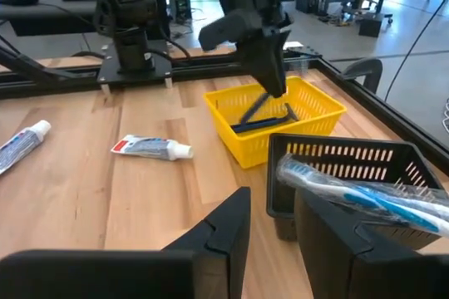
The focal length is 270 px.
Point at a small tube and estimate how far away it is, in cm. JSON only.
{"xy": [27, 139], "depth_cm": 33.3}
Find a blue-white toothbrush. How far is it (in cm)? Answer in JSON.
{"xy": [298, 173], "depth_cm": 27.0}
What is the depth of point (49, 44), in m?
0.67
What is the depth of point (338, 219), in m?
0.08
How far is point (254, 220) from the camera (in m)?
0.27
